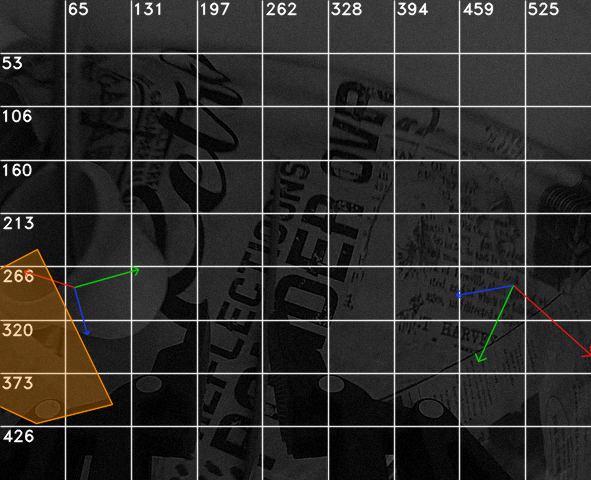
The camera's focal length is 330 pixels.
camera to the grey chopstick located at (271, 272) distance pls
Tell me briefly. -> Approximately 220 millimeters.
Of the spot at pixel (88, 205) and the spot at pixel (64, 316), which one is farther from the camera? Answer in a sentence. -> The spot at pixel (88, 205) is the farther one.
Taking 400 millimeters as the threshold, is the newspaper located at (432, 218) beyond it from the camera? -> no
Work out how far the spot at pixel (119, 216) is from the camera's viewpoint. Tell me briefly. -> Depth: 141 millimeters.
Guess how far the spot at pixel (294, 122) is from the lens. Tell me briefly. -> 273 millimeters or so.
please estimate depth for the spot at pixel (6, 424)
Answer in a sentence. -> The camera is 157 millimeters from the spot at pixel (6, 424).
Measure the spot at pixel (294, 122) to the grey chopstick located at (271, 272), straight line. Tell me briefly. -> approx 135 millimeters
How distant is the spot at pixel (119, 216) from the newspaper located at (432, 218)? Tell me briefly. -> Looks like 214 millimeters.
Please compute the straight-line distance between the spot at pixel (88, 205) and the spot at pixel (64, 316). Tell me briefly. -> Approximately 61 millimeters.
